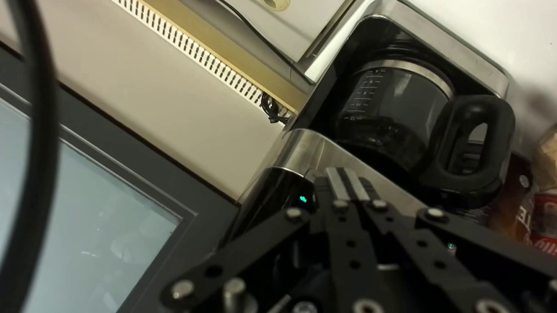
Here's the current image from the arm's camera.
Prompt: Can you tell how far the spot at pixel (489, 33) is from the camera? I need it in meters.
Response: ~0.38 m

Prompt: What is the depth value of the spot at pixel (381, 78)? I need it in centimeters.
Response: ~38 cm

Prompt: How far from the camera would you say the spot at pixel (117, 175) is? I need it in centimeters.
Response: ~57 cm

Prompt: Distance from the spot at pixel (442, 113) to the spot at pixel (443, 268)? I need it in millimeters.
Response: ~310 mm

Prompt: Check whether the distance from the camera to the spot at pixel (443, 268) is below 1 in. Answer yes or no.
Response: No

